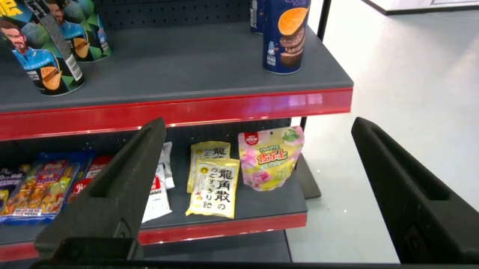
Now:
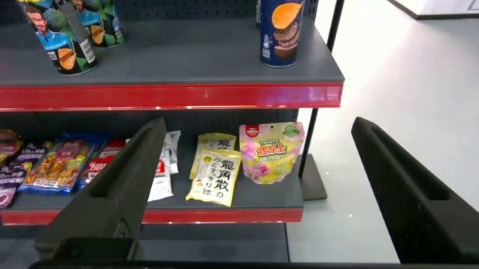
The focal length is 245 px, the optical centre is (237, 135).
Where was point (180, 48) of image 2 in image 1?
[175, 59]
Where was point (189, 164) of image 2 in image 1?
[185, 176]
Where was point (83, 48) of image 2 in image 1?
[69, 65]
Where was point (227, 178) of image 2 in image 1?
[227, 188]
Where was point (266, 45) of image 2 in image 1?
[271, 52]
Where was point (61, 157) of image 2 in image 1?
[43, 181]
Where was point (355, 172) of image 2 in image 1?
[345, 168]
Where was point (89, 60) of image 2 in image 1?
[76, 78]
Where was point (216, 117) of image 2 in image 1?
[209, 125]
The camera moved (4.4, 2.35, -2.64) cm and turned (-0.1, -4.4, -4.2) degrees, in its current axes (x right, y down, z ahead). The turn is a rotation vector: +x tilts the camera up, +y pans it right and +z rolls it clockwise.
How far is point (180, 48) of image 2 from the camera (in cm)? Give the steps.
Match in image 1: (175, 59)
Lens distortion: small
With the camera's turn undone = (175, 59) rotated by (0.1, 4.4, 4.2) degrees = (200, 56)
Shift in x = 200 - 180 = 20 px
Pixels from centre = 200 - 237 = -37 px
Depth = (focal length × move right - pixels from centre × move ahead) / shift = (245 × 4.4 - (-37) × (-2.64)) / 20 = (1078 - 97.68) / 20 = 980.32 / 20 = 49.0 cm
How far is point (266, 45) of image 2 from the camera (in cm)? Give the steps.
Match in image 1: (271, 52)
Lens distortion: small
With the camera's turn undone = (271, 52) rotated by (0.1, 4.4, 4.2) degrees = (297, 54)
Shift in x = 297 - 266 = 31 px
Pixels from centre = 297 - 237 = 60 px
Depth = (focal length × move right - pixels from centre × move ahead) / shift = (245 × 4.4 - 60 × (-2.64)) / 31 = (1078 - (-158.4)) / 31 = 1236.4 / 31 = 39.9 cm
